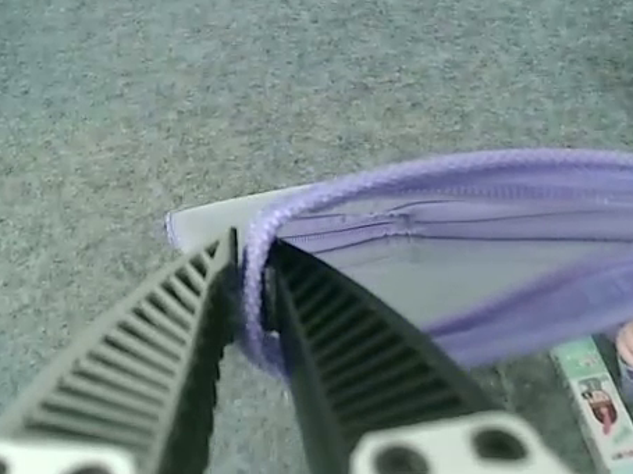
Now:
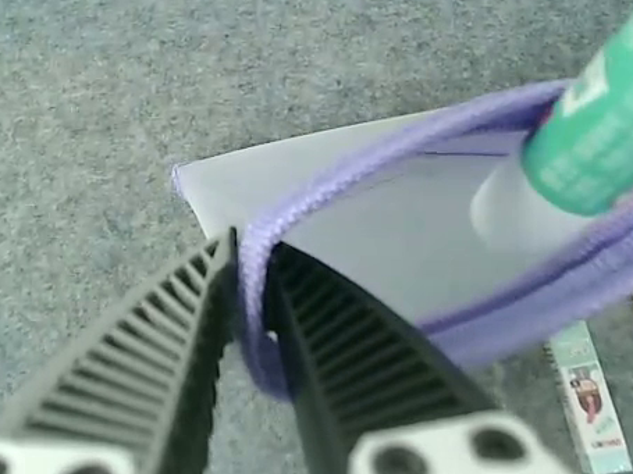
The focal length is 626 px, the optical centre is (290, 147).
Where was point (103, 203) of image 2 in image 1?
[120, 248]
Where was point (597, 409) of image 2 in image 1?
[612, 419]
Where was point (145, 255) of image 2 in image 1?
hidden
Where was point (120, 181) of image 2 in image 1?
[137, 228]
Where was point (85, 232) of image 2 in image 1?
[102, 275]
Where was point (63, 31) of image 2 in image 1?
[93, 106]
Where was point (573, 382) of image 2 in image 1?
[585, 394]
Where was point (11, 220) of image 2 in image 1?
[33, 266]
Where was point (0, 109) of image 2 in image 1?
[31, 172]
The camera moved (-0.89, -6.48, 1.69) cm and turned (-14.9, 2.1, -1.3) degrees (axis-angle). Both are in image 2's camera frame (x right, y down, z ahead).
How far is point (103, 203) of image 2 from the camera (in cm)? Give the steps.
Match in image 1: (120, 248)
Lens distortion: small
Without the rotation = (120, 248) rotated by (14.9, -2.1, 1.3) degrees = (96, 80)
Shift in y = 80 - 203 = -123 px
Pixels from centre = 80 - 147 = -67 px
Depth = (focal length × move down - pixels from centre × move ahead) / shift = (626 × (-6.48) - (-67) × 1.69) / (-123) = (-4056.48 - (-113.23)) / (-123) = -3943.25 / (-123) = 32.1 cm
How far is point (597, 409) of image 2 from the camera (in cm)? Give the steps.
Match in image 1: (612, 419)
Lens distortion: small
Without the rotation = (612, 419) rotated by (14.9, -2.1, 1.3) degrees = (557, 245)
Shift in y = 245 - 409 = -164 px
Pixels from centre = 245 - 147 = 98 px
Depth = (focal length × move down - pixels from centre × move ahead) / shift = (626 × (-6.48) - 98 × 1.69) / (-164) = (-4056.48 - 165.62) / (-164) = -4222.1 / (-164) = 25.7 cm
